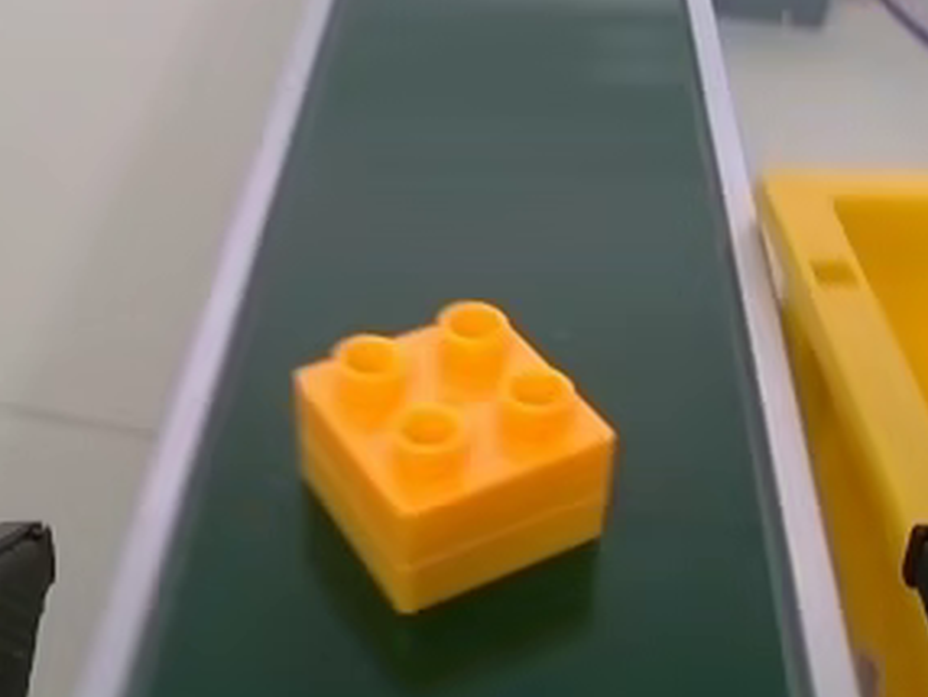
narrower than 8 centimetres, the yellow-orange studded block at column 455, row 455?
Yep.
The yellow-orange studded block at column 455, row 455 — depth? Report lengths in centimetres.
14.2 centimetres.
